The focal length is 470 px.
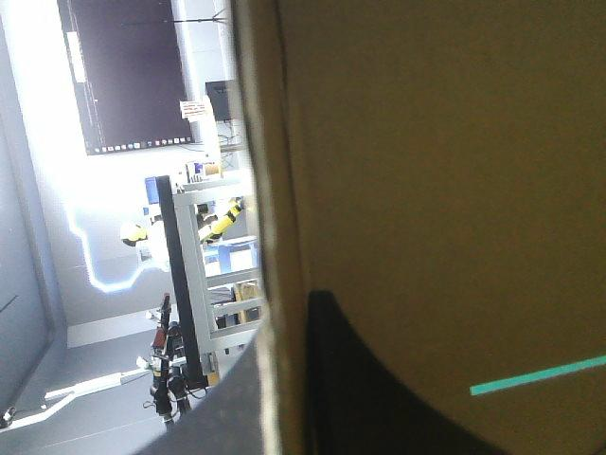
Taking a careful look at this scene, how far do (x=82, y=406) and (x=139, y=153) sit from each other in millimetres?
2547

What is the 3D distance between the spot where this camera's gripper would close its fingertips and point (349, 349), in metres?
0.034

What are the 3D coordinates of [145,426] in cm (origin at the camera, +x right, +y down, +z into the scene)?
(-117.2, 169.4, 360.4)

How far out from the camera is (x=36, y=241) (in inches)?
197.03

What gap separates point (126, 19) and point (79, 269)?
2755mm

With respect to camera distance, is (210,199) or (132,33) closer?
(210,199)

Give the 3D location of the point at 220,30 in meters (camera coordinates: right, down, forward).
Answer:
(-0.851, -1.863, 5.063)

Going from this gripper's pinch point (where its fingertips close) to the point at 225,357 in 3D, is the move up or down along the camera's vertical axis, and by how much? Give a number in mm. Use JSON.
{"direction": "down", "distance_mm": 579}

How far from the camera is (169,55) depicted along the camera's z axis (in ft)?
16.172

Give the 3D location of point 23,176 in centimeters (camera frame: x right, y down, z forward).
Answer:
(-283.6, -27.9, 486.3)

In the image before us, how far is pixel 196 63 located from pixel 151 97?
1.958ft

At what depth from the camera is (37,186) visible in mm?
4998

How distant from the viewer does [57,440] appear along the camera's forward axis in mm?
3602

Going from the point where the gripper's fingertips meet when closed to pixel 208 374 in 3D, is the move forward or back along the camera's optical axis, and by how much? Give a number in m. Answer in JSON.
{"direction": "forward", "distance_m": 1.736}

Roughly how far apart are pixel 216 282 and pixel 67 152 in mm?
3348

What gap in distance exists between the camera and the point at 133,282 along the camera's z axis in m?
5.488

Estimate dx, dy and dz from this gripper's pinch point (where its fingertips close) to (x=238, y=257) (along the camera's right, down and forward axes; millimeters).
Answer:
(-624, 513, 4640)

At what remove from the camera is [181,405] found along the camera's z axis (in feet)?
6.250

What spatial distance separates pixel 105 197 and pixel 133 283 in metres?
1.073

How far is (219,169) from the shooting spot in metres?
3.296

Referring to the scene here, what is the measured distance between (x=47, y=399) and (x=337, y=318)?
2393 millimetres

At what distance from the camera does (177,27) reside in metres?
4.920

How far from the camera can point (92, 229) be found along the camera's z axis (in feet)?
17.105

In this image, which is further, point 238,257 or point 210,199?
point 238,257

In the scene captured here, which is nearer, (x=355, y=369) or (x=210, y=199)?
(x=355, y=369)

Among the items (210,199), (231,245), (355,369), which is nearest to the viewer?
(355,369)

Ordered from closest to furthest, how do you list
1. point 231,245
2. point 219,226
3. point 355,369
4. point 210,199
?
point 355,369
point 210,199
point 219,226
point 231,245
